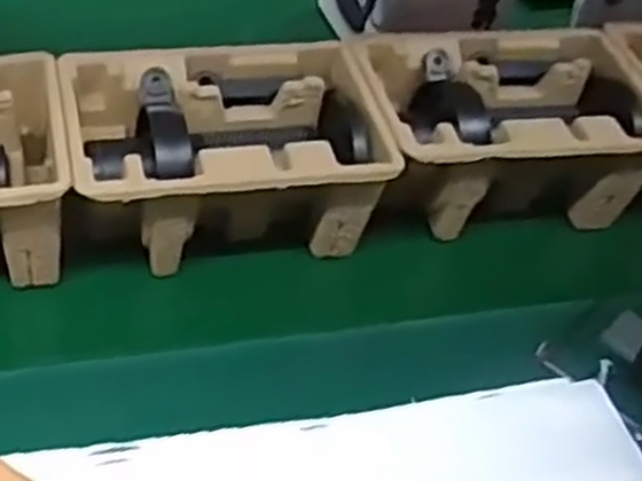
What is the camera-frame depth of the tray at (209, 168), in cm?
68.1
